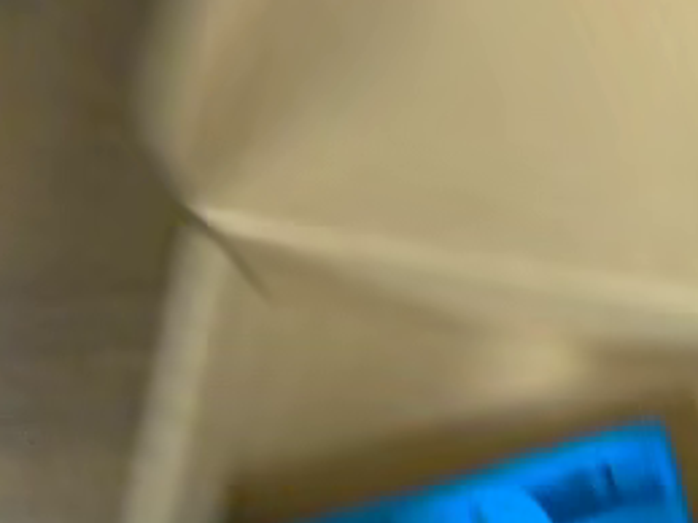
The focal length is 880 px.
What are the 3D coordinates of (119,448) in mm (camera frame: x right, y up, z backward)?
(-68, -58, -292)

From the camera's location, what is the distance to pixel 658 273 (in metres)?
0.20

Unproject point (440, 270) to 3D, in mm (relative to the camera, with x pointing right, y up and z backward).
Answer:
(22, -2, -210)

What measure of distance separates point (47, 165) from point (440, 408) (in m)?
0.15

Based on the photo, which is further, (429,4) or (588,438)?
(588,438)

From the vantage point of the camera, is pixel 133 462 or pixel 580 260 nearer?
pixel 580 260

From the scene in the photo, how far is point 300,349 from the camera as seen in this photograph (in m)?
0.29

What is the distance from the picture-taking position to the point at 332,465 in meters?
0.29

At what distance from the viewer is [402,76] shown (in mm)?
214

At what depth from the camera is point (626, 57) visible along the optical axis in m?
0.22

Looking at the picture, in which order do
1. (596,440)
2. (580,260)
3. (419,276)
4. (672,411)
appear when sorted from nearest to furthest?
(580,260), (419,276), (596,440), (672,411)

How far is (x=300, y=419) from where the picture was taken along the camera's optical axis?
291 mm

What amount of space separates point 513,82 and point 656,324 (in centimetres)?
8.0

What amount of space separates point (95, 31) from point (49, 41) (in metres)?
0.01

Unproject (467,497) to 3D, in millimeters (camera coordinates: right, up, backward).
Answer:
(35, -70, -258)

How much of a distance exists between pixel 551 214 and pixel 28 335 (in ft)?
0.57

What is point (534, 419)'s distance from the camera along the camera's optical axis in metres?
0.29

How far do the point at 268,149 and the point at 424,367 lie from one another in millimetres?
113

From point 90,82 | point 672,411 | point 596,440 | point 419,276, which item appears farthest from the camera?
point 90,82

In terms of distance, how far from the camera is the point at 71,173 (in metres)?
0.30

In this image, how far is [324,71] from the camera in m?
0.21

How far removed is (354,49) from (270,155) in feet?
0.11
